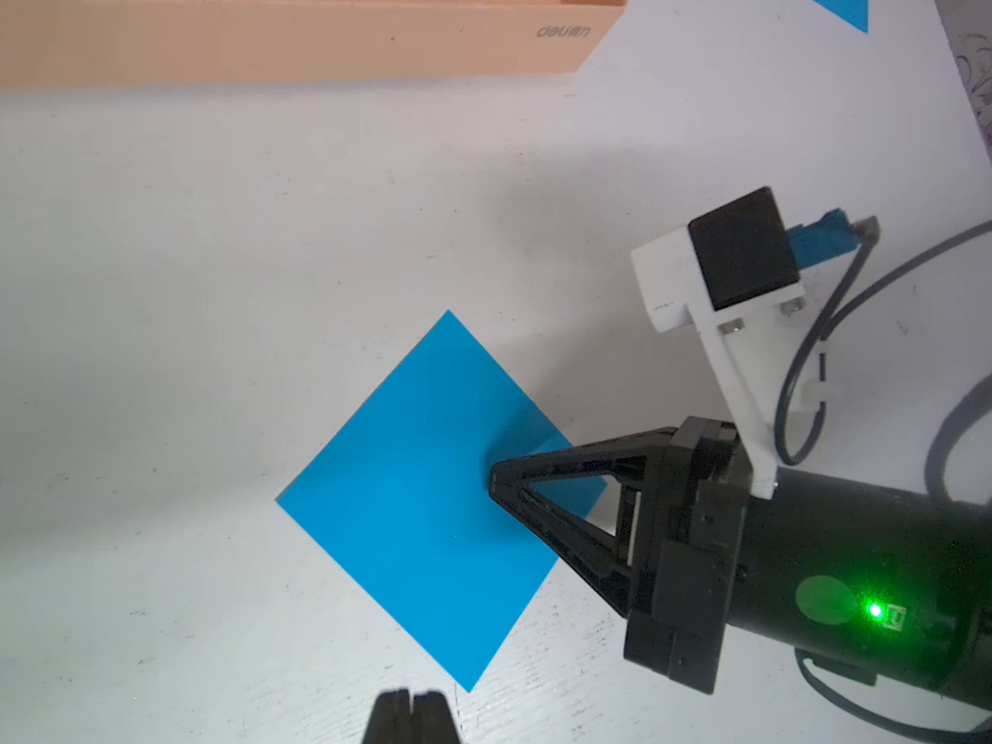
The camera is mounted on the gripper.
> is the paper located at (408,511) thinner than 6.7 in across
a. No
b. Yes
b
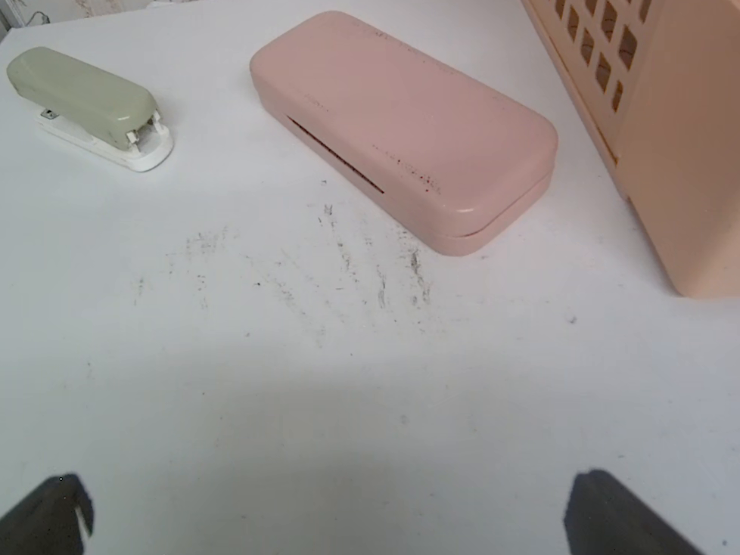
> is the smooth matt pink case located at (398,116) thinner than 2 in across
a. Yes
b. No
b
